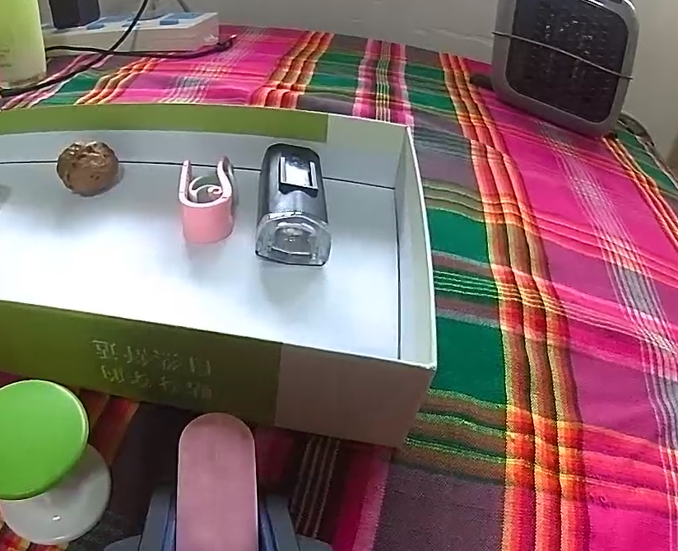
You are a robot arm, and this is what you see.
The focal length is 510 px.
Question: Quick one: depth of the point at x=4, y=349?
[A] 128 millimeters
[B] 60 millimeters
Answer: [A]

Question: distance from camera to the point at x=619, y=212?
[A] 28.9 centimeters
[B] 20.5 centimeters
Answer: [A]

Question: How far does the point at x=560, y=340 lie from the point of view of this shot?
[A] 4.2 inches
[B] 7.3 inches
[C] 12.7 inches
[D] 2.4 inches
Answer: [B]

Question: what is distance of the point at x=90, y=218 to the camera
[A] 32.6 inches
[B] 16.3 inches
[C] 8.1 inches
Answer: [C]

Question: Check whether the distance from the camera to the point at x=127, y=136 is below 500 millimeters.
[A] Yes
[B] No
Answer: [A]

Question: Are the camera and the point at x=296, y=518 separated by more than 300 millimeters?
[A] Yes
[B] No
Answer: [B]

